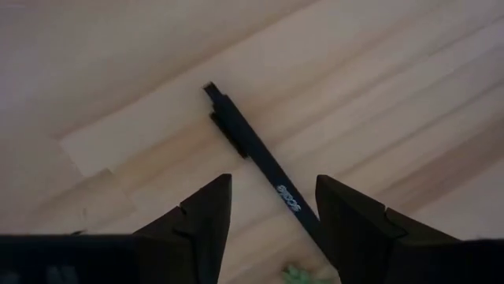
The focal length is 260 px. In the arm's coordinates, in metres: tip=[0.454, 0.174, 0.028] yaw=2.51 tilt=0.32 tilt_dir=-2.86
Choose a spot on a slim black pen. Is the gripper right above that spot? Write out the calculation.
Slim black pen: pixel (260, 154)
Spot straight below the gripper: (261, 174)
Offset right in the image ≈ 0.000 m
Offset up in the image ≈ 0.011 m
Image right, in the arm's axes = (cos(yaw), sin(yaw)) = (cos(2.51), sin(2.51)) = (-0.807, 0.590)
Image up, in the arm's axes = (-sin(yaw), cos(yaw)) = (-0.590, -0.807)
Move = offset right * image right + offset up * image up = 0.000 * (-0.807, 0.590) + 0.011 * (-0.590, -0.807) = (-0.006, -0.009) m
Target = tip + move = (0.454, 0.174) + (-0.006, -0.009) = (0.448, 0.165) m
Length of the move = sqrt((-0.006)^2 + (-0.009)^2) = 0.011 m
Lined up (within 0.02 m)? 0.011 < 0.02, so yes
